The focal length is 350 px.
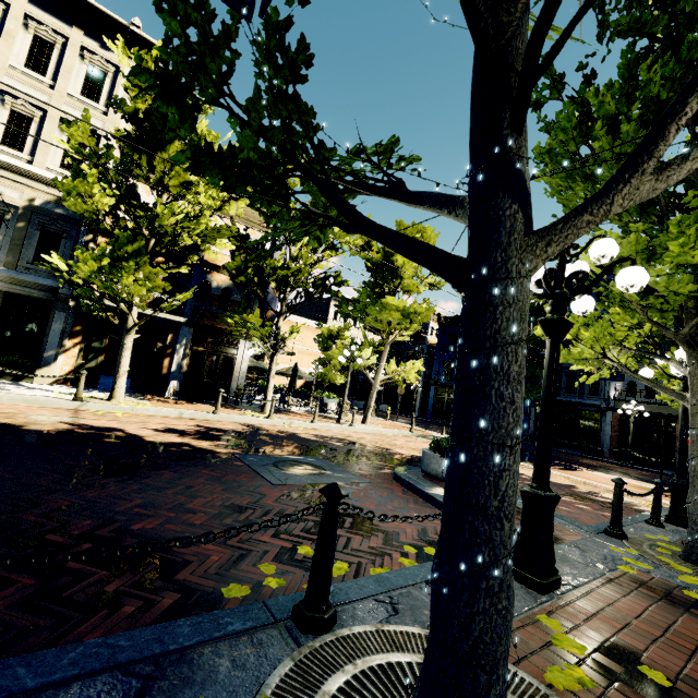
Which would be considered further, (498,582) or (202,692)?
(202,692)

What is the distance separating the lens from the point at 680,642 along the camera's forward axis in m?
2.80

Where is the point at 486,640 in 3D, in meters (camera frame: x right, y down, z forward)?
(0.56, 1.18, 1.42)

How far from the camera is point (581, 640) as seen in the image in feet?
8.59

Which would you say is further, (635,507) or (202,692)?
(635,507)

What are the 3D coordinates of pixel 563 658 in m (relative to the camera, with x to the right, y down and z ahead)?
(1.47, 2.12, 2.39)

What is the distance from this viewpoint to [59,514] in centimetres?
348

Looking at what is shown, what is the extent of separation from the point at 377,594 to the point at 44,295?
15.3m

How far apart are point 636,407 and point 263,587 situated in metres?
24.8

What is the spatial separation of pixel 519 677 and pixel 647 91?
6.04m

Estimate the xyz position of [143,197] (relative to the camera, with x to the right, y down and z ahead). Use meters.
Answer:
(-8.67, -6.37, 14.73)

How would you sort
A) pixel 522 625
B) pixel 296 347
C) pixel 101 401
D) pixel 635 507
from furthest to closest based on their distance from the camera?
pixel 296 347, pixel 101 401, pixel 635 507, pixel 522 625

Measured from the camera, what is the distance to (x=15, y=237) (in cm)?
1210

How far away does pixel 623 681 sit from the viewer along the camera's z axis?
7.45 ft

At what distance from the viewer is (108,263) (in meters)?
10.4

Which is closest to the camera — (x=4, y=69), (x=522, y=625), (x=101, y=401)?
(x=522, y=625)

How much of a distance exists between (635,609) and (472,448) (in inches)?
132

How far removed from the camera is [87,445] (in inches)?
240

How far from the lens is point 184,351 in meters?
15.7

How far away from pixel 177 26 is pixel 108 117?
1608cm

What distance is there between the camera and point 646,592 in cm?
362

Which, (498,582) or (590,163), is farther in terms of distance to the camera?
(590,163)

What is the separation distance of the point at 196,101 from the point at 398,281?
14683 mm
